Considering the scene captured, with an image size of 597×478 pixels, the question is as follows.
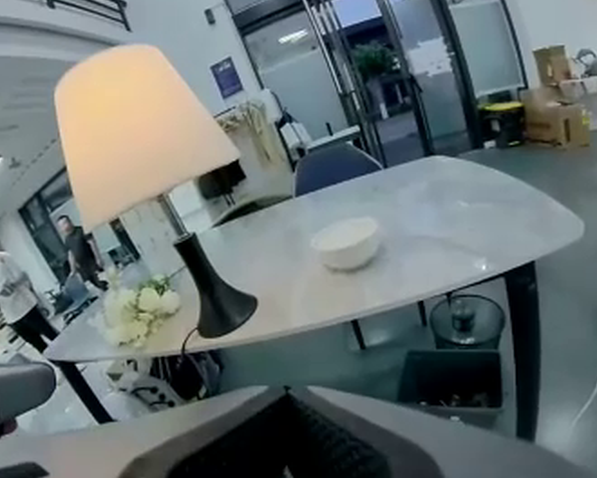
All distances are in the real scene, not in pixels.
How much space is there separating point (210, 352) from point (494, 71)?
4.53 metres

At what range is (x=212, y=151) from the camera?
0.27m

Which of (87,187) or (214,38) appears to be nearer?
(87,187)

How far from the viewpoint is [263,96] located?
115.88 inches

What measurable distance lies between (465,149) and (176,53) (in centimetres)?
405.2

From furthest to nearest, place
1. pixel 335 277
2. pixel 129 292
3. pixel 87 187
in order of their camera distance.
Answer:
1. pixel 129 292
2. pixel 335 277
3. pixel 87 187

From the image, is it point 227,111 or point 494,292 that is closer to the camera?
point 494,292

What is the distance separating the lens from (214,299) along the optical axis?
360 millimetres

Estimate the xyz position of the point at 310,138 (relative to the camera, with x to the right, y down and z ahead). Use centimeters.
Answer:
(14.4, -119.3, 315.1)

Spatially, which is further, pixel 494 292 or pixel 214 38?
pixel 214 38

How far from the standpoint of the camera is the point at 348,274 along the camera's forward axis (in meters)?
0.37

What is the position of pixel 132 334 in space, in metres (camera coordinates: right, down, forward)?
(-0.284, 0.162, 0.406)

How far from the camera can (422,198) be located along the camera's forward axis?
0.52 m

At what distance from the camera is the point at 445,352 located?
26.33 inches

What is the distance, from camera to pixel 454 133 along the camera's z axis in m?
3.34

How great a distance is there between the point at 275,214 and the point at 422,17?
12.423 ft

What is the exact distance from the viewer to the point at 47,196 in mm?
3867

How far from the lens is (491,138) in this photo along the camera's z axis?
3251 mm

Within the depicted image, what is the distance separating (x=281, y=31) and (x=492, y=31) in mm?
2830

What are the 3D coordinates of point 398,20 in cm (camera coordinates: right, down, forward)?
(128.5, -276.8, 286.7)

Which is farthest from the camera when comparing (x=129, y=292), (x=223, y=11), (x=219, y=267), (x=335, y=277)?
(x=223, y=11)

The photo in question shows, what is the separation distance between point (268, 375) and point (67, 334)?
88.8cm

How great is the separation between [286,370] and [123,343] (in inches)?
36.46
